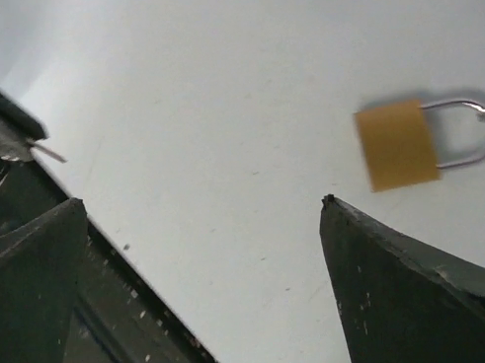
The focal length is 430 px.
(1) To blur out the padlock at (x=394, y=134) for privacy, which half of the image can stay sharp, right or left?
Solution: left
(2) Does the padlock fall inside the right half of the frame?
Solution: yes
